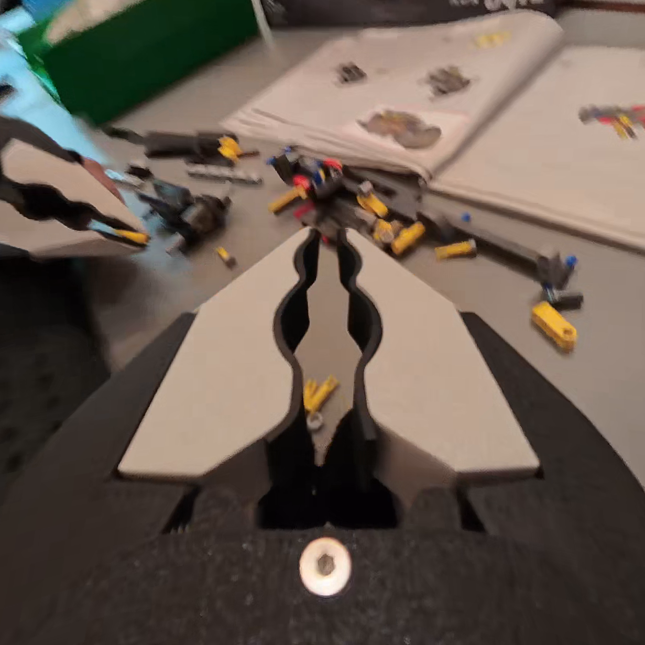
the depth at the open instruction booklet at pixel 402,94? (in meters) 0.35
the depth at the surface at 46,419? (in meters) 0.23
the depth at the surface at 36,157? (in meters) 0.25
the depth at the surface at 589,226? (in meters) 0.22
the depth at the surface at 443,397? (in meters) 0.08
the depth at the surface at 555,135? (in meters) 0.27
